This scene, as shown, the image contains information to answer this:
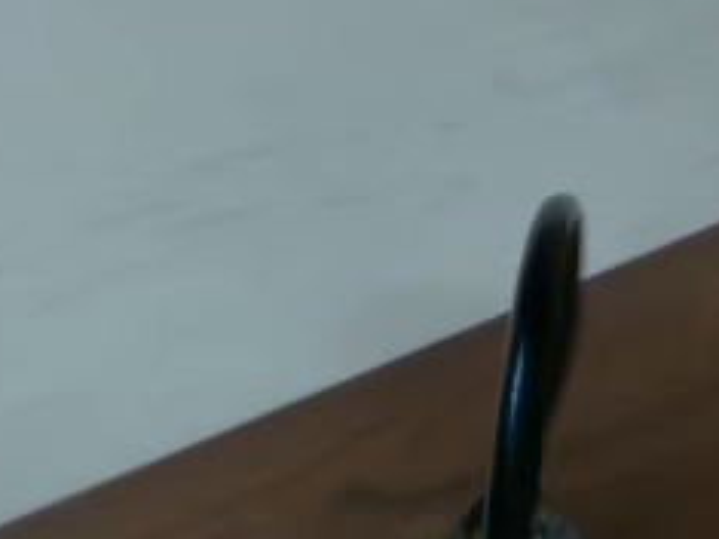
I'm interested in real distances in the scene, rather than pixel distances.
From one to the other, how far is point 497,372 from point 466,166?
113 mm

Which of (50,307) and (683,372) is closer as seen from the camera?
(50,307)

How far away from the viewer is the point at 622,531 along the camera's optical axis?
43.8 centimetres

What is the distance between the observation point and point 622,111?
512 millimetres

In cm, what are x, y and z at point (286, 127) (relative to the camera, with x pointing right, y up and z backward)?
(-3.2, 6.4, -45.7)

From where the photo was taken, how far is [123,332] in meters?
0.48

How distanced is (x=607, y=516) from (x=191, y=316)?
0.22 m

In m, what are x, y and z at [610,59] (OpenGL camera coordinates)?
(0.128, 0.106, -0.492)

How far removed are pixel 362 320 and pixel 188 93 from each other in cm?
15.6

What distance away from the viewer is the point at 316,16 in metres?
0.44

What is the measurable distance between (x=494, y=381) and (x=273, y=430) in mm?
120

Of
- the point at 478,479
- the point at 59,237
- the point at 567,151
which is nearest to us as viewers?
the point at 59,237

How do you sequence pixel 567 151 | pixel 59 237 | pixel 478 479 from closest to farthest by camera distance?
1. pixel 59 237
2. pixel 478 479
3. pixel 567 151

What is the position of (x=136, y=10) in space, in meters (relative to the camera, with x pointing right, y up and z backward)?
(-0.087, 0.103, -0.411)

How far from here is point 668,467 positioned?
1.502 ft

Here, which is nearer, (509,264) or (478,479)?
(478,479)

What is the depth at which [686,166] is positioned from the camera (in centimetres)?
54.6

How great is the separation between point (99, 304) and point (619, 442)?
0.26 meters

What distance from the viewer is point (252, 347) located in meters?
0.51

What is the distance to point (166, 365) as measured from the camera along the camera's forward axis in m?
0.50

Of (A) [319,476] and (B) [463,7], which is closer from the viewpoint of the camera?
(B) [463,7]

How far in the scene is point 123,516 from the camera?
0.51 m

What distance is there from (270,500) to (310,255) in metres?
0.12
